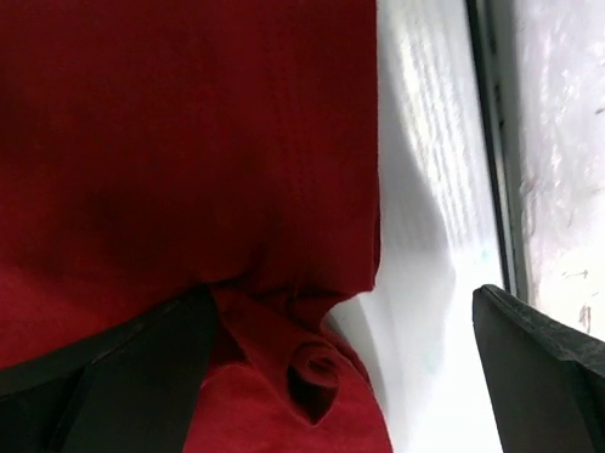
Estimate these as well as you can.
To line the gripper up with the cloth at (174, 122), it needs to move 4 centimetres left.
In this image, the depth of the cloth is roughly 11 centimetres.
